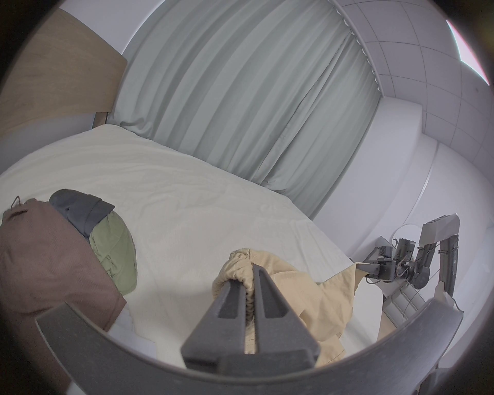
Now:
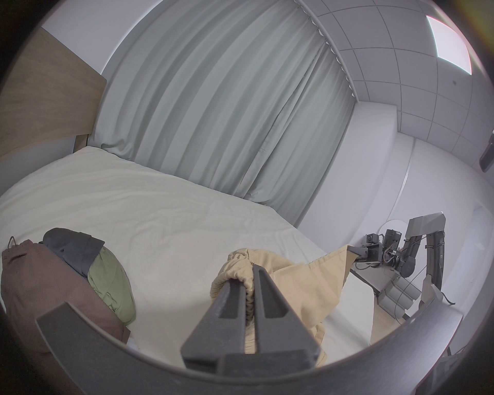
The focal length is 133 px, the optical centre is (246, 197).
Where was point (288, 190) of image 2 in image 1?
[306, 181]
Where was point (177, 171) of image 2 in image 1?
[195, 152]
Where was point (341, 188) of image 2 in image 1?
[360, 185]
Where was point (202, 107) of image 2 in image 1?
[223, 88]
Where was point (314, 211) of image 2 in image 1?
[330, 205]
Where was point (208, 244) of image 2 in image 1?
[222, 222]
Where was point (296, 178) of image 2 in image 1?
[315, 169]
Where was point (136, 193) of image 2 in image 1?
[153, 167]
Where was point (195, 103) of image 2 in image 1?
[217, 84]
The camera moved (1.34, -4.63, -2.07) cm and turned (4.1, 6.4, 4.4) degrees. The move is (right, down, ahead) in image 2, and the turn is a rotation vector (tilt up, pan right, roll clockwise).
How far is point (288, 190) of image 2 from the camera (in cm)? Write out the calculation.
Same point in image 1: (306, 181)
Lens distortion: small
Without the rotation = (306, 181) rotated by (-4.1, -6.4, -4.4) degrees = (288, 187)
Parallax in y = 187 - 190 = -3 px, too small to triangulate
Depth by eye ≈ 175.0 cm
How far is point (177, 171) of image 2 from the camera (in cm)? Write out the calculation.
Same point in image 1: (195, 152)
Lens distortion: too large to triangulate
Depth by eye ≈ 104.5 cm
